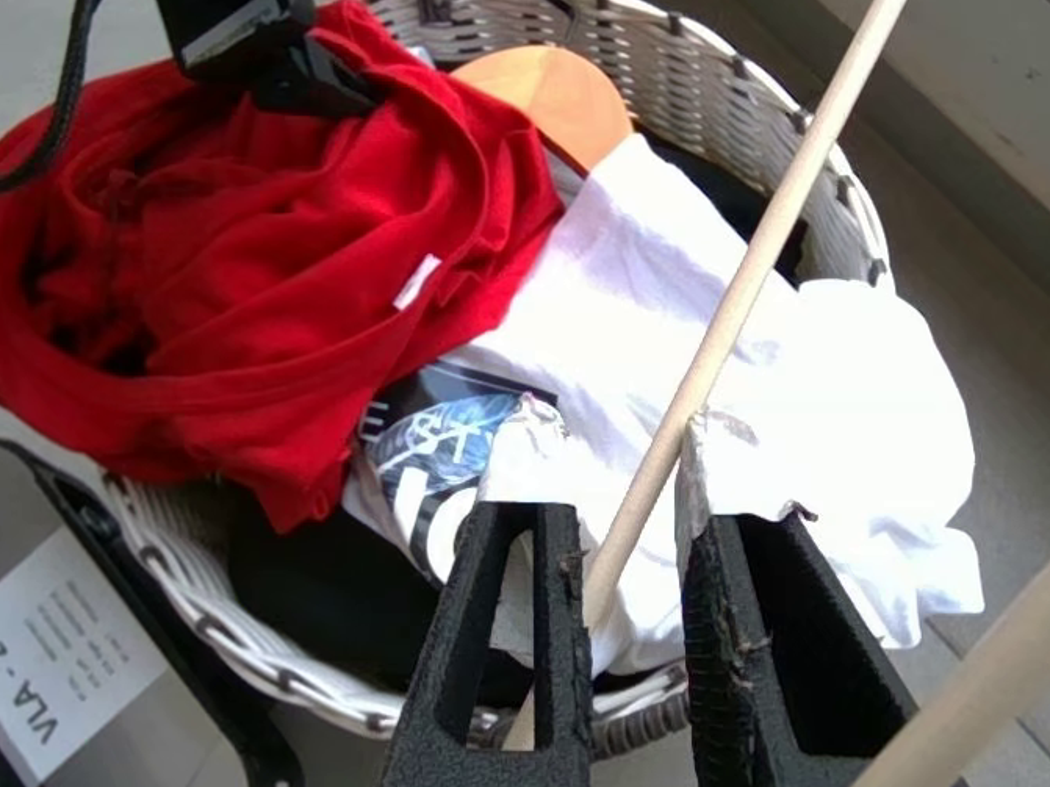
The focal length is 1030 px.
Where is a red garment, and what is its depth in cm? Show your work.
Position in the image: (155, 293)
Opposite edges: (62, 443), (410, 55)
Size in the image = √((410 - 62)² + (443 - 55)²) = 521 px
True size ≈ 19.8 cm
Distance = focal length · true size / size in the image = 1030 · 19.8 / 521 = 39.1 cm
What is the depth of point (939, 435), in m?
0.370
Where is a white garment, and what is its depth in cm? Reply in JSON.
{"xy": [837, 387], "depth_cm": 37.3}
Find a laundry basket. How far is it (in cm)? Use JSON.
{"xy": [704, 97], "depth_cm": 48.2}
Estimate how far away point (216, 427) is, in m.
0.368
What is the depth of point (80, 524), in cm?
53.8
